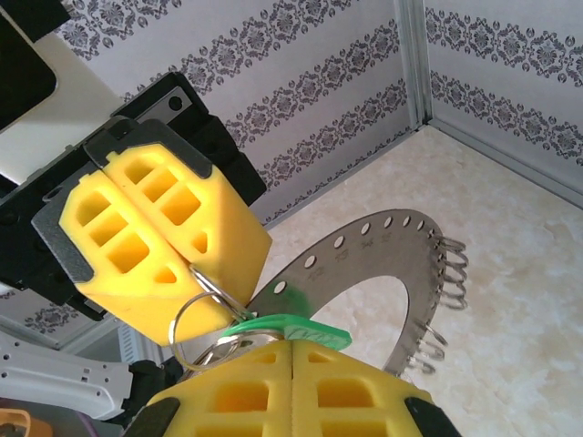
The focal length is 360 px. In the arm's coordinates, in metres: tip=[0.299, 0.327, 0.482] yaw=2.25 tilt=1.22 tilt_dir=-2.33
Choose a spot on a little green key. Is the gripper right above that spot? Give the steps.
Little green key: at (294, 330)
Where the gripper would land: below the picture
Error right in the picture ~ 0.000 m
Error up in the picture ~ 0.006 m
Picture right, in the arm's axes = (cos(yaw), sin(yaw)) = (cos(2.25), sin(2.25)) = (-0.628, 0.778)
Picture up, in the arm's axes = (-sin(yaw), cos(yaw)) = (-0.778, -0.628)
Move = error right * picture right + error up * picture up = 0.000 * (-0.628, 0.778) + 0.006 * (-0.778, -0.628) = (-0.005, -0.004) m
Goal = tip + move = (0.299, 0.327) + (-0.005, -0.004) = (0.294, 0.323) m
Length of the move = sqrt((-0.005)**2 + (-0.004)**2) = 0.006 m
Lined up (within 0.02 m)? 0.006 < 0.02, so yes
